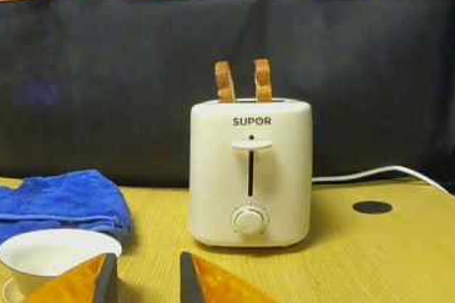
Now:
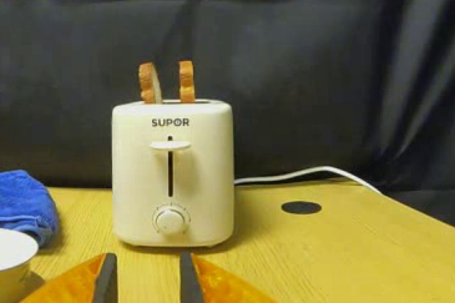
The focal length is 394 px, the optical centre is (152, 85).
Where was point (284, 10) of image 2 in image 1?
[355, 7]
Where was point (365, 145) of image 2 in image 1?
[434, 144]
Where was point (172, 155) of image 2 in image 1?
[253, 154]
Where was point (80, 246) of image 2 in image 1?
[153, 246]
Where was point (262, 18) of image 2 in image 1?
[333, 15]
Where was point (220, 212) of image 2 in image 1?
[297, 212]
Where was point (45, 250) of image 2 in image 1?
[124, 250]
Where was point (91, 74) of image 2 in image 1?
[163, 73]
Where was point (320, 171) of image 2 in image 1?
[390, 170]
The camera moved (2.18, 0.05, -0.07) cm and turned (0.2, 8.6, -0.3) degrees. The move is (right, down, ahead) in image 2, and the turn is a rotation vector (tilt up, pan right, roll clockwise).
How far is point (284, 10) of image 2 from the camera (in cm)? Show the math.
Same point in image 1: (355, 7)
Lens distortion: too large to triangulate
Depth ~ 59.2 cm
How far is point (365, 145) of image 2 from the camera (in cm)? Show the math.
Same point in image 1: (434, 144)
Lens distortion: too large to triangulate
Depth ~ 60.0 cm
